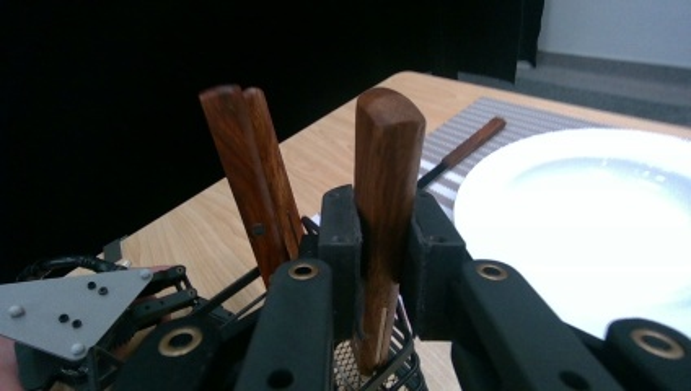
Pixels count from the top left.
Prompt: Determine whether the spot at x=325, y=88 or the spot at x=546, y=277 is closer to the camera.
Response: The spot at x=546, y=277.

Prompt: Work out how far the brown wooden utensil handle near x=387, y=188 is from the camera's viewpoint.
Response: Approx. 74 mm.

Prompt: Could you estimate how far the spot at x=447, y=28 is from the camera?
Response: Approx. 1476 mm.

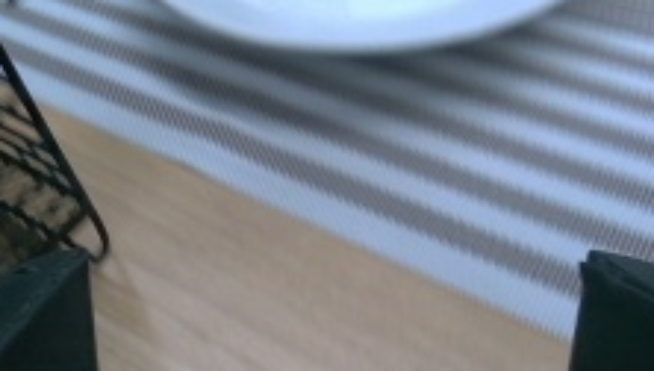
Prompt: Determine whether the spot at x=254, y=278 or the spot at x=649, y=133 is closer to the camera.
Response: The spot at x=254, y=278.

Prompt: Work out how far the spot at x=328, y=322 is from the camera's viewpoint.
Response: Approx. 198 mm.

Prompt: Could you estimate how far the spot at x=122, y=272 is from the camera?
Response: Approx. 215 mm.

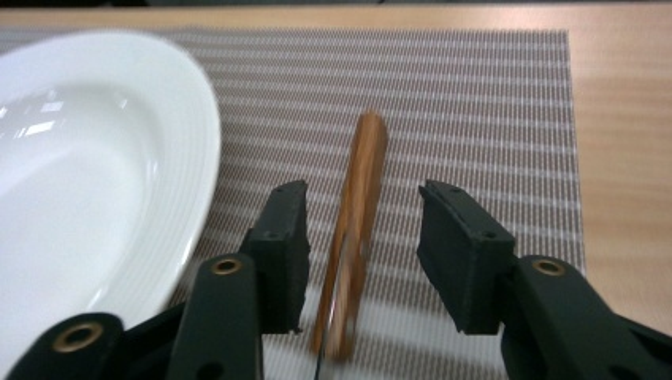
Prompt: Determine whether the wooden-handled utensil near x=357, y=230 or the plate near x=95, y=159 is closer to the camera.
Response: The wooden-handled utensil.

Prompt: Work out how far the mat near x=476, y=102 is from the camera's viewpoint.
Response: Approx. 159 mm.

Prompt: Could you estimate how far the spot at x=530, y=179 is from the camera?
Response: Approx. 135 mm.

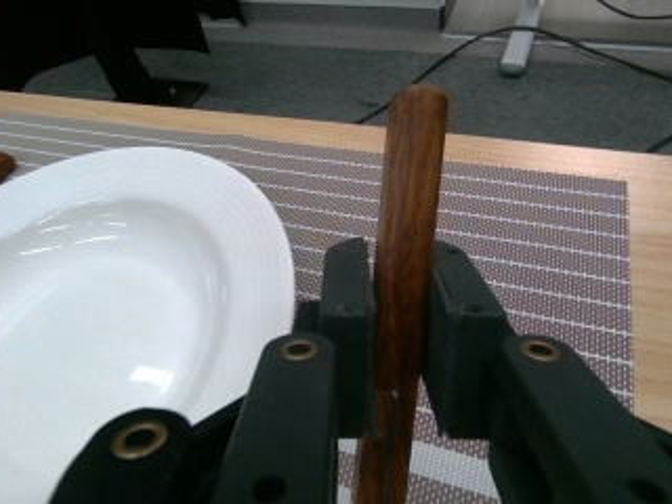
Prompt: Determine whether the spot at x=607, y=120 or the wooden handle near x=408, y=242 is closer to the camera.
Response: The wooden handle near x=408, y=242.

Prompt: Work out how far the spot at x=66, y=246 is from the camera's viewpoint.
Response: Approx. 243 mm.

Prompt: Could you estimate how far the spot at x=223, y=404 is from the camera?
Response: Approx. 160 mm.

